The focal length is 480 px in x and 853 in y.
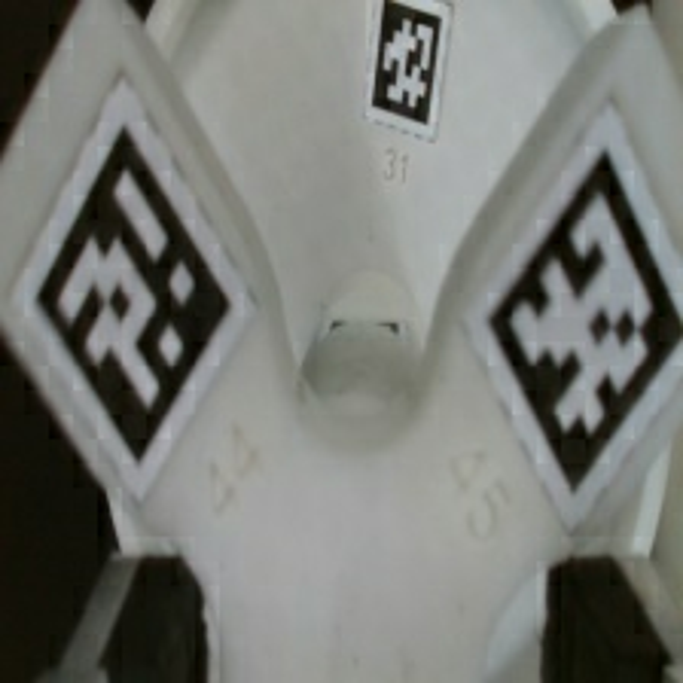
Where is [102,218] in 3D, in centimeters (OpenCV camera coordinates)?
(-3.5, -0.9, 6.9)

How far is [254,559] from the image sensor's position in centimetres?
7.2

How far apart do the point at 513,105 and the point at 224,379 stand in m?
0.130

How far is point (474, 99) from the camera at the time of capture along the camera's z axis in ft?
0.544

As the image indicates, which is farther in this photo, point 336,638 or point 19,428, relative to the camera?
point 19,428

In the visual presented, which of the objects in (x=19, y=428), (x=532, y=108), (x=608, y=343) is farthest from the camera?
(x=19, y=428)

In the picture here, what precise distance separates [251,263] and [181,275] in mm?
10

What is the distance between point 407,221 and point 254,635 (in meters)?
0.117

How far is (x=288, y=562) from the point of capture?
7.2 cm

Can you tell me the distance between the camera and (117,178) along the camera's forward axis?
0.223 ft

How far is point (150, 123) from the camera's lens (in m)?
0.067

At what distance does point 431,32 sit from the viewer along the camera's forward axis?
164 millimetres

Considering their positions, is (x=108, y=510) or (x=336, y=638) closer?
(x=336, y=638)

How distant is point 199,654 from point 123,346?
0.028 metres

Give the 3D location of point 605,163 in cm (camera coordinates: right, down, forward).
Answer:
(3.3, -1.2, 6.2)

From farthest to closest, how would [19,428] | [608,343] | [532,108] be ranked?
[19,428] → [532,108] → [608,343]

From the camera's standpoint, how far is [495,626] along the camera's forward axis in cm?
7.0

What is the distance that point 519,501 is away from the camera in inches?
2.68

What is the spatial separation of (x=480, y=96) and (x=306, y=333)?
0.078 meters

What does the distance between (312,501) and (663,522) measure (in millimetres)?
154

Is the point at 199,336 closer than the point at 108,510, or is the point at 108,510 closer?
the point at 199,336

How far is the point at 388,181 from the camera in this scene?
17.2cm

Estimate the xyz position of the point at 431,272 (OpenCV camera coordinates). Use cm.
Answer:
(3.1, -1.3, 17.4)
